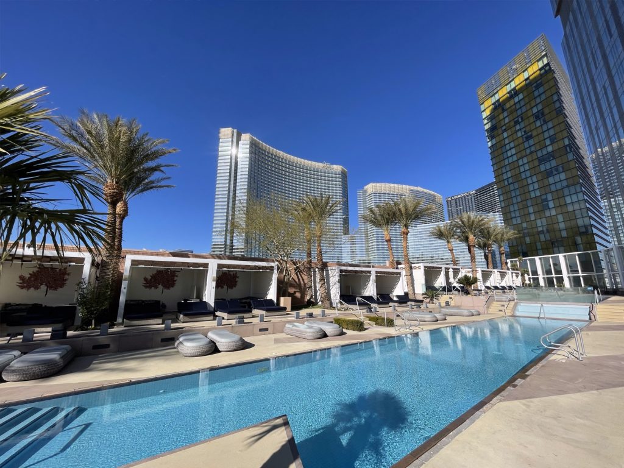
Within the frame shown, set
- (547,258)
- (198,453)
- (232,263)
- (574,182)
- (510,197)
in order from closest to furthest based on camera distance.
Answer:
(198,453) < (232,263) < (547,258) < (574,182) < (510,197)

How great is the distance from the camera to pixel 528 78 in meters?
60.1

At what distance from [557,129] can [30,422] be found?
258 feet

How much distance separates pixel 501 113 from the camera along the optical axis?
2544 inches

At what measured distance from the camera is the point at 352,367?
22.9 feet

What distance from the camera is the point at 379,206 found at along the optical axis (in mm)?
24859

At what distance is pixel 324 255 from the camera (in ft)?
78.8

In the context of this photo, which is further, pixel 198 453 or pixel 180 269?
pixel 180 269

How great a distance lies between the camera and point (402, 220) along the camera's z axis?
78.7 feet

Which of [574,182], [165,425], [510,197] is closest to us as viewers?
[165,425]

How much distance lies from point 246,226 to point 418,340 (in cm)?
1429

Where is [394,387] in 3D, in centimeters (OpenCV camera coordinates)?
(188, 349, 565)

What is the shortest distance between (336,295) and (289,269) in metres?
4.19

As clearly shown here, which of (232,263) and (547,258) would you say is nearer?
(232,263)

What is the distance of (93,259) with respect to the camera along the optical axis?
1045cm

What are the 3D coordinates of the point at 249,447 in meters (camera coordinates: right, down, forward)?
(-0.72, 2.45, 2.84)

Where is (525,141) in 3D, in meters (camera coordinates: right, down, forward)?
(49.96, -21.60, 58.00)

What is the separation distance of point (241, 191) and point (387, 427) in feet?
151

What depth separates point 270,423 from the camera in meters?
3.38

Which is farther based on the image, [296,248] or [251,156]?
[251,156]

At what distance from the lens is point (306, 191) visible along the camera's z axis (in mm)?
54656

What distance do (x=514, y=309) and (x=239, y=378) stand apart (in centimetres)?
2014

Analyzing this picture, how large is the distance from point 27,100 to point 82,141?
33.5 ft
